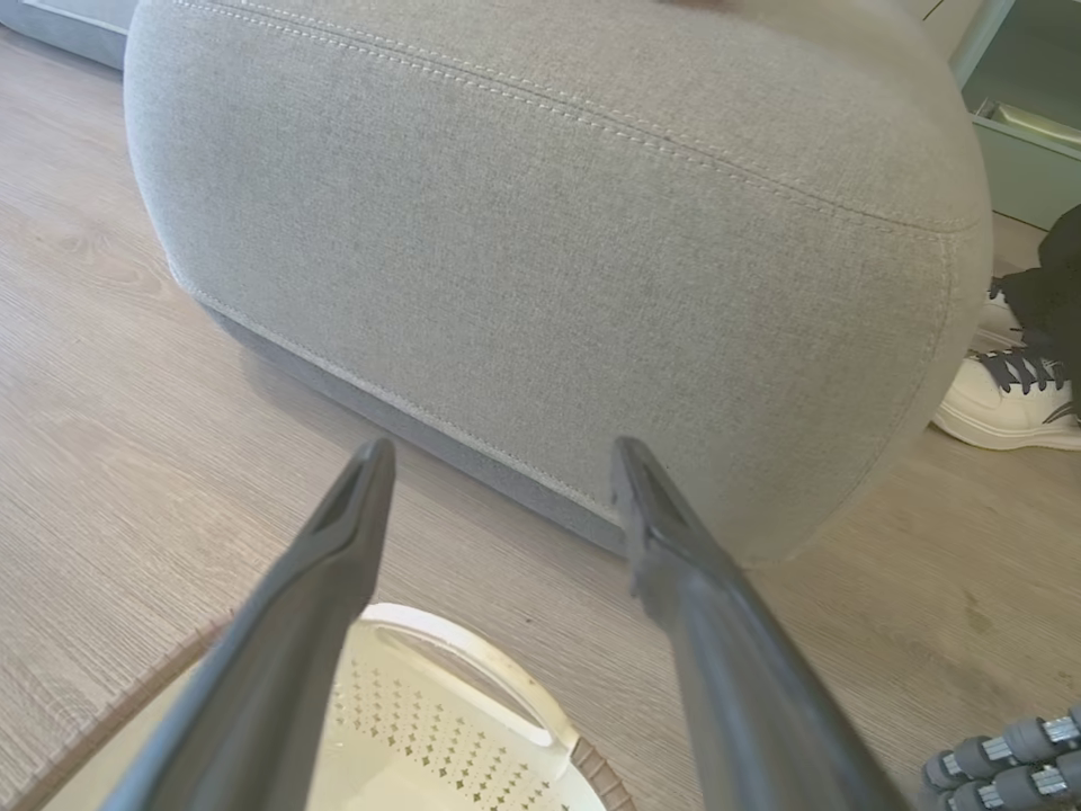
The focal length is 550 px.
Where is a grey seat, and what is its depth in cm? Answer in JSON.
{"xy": [569, 224], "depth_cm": 26.4}
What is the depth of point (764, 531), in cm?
32.4
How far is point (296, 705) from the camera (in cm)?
6.5
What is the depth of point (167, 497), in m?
0.448
